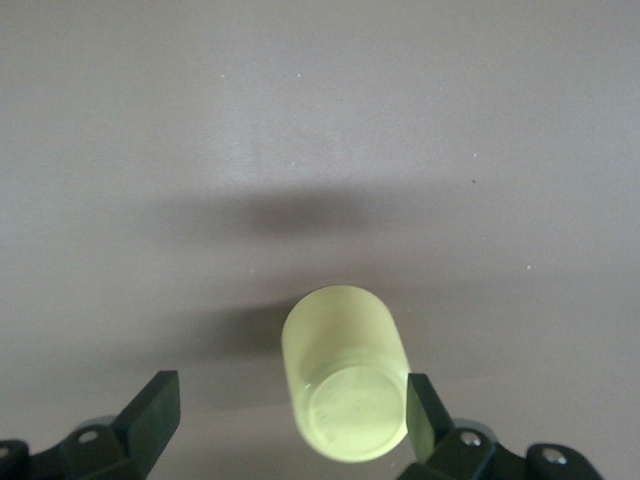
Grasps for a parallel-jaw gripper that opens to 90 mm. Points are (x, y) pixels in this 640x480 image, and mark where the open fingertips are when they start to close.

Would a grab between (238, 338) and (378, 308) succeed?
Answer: No

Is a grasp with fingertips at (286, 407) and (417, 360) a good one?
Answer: Yes

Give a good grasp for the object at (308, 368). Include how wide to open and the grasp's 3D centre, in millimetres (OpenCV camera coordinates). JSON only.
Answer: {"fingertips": [[269, 382], [421, 351]], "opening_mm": 81, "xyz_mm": [12, 65, 201]}

